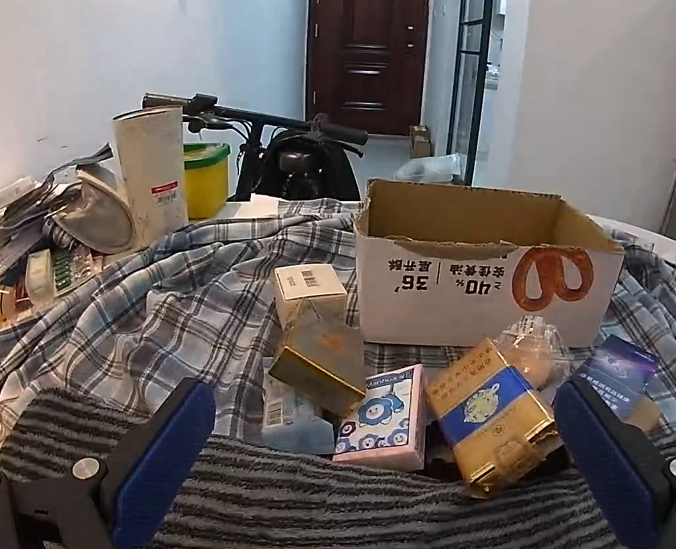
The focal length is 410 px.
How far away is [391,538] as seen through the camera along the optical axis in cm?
14.8

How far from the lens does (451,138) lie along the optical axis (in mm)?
3019

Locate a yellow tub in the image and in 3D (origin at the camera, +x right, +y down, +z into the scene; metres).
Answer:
(204, 180), at (-0.181, -0.124, 0.520)

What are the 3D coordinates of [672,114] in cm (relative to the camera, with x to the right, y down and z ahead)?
(150.0, -73.3, 128.5)

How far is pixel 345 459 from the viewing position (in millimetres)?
213

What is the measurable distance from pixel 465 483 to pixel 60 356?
32.5cm

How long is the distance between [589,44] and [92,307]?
5.849ft

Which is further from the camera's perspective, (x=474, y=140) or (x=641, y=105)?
(x=474, y=140)

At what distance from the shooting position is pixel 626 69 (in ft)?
4.046

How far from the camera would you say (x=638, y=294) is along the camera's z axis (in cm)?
35.6

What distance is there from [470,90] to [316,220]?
8.186 ft

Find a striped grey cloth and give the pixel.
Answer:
(387, 545)

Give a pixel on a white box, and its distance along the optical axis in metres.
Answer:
(311,283), 0.330 metres

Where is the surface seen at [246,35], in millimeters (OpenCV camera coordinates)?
(-520, -1254, 1867)

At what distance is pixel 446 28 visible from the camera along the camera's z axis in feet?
9.601

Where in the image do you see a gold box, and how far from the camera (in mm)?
(321, 359), 236 mm

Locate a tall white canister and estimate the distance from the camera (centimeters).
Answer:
(151, 176), 40.6 centimeters

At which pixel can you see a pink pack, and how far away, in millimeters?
(387, 415), 227 millimeters

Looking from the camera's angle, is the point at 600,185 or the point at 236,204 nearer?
the point at 236,204

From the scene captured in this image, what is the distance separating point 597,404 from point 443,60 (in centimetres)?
363.1

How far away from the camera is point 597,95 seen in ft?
4.328

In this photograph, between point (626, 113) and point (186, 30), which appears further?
point (626, 113)

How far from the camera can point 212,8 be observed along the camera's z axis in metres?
1.367
